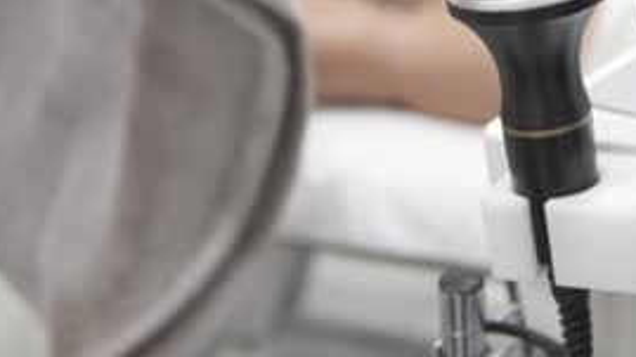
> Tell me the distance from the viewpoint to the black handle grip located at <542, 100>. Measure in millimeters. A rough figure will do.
Roughly 1130mm.
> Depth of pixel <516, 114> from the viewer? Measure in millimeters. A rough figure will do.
Roughly 1138mm.
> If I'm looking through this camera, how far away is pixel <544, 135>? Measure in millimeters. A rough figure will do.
Roughly 1136mm.
